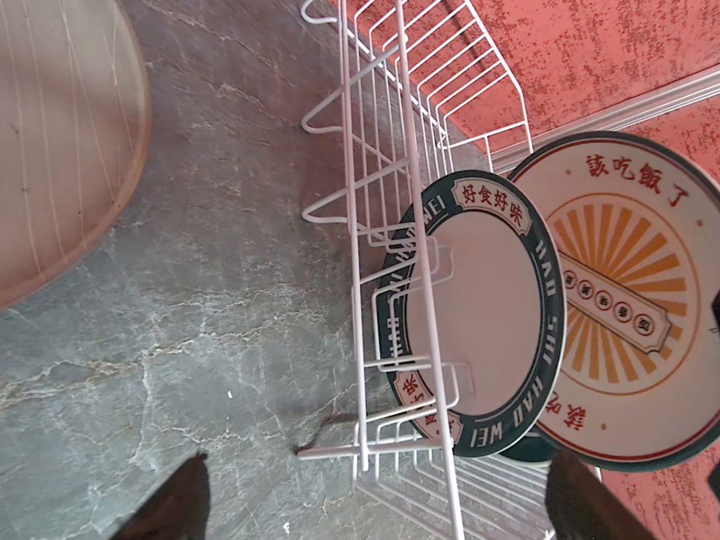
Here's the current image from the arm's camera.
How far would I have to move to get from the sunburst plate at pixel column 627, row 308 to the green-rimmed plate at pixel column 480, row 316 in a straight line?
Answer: 9.1 cm
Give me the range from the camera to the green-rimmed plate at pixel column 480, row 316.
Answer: 29.3 cm
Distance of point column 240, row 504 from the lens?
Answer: 24.0 cm
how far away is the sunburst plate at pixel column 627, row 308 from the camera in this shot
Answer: 26.7 cm
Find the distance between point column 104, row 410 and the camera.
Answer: 19.6 cm
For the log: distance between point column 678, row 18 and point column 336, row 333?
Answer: 60.0 cm
